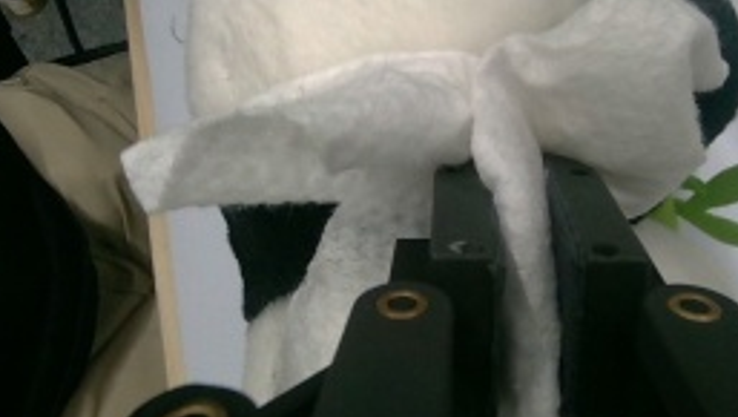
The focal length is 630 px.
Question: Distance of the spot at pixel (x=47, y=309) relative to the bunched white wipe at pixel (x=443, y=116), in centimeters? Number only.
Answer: 31.5

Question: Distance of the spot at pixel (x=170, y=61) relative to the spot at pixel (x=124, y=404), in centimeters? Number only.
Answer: 18.8

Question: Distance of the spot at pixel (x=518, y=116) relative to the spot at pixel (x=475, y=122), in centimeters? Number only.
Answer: 0.7

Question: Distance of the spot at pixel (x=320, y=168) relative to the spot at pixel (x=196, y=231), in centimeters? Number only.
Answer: 16.5

